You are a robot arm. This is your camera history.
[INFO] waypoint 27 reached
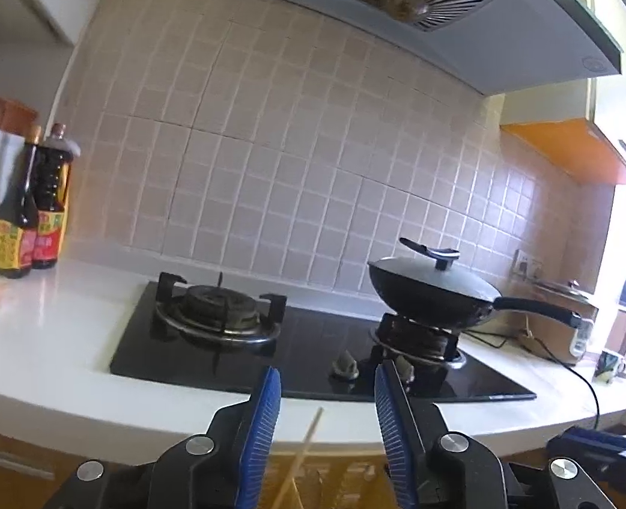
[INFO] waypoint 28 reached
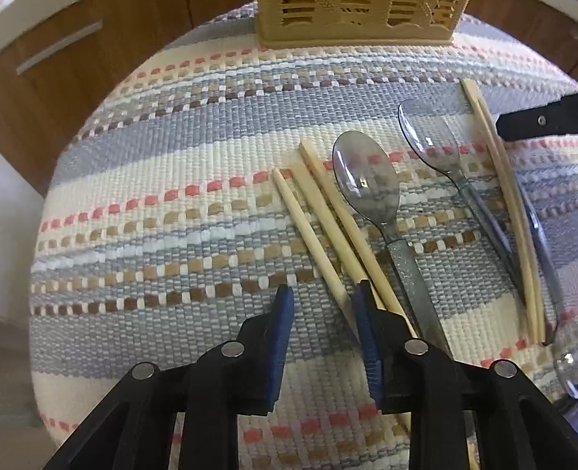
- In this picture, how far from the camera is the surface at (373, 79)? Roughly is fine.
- 19 cm
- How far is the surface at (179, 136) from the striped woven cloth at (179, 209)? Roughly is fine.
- 5 cm
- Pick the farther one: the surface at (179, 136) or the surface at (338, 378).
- the surface at (179, 136)
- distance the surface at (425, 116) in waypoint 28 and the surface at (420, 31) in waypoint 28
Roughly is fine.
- 10 cm
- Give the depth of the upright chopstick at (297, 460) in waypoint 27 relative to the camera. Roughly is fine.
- 25 cm
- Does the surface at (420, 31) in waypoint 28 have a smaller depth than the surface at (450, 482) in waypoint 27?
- nope
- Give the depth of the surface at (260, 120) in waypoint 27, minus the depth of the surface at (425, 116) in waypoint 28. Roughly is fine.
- 68 cm
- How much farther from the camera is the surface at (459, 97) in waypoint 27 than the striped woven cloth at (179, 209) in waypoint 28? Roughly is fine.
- 85 cm
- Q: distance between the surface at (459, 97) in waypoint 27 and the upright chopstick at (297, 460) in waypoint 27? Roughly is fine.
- 109 cm
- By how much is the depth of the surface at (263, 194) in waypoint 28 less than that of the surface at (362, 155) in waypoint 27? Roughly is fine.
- 79 cm
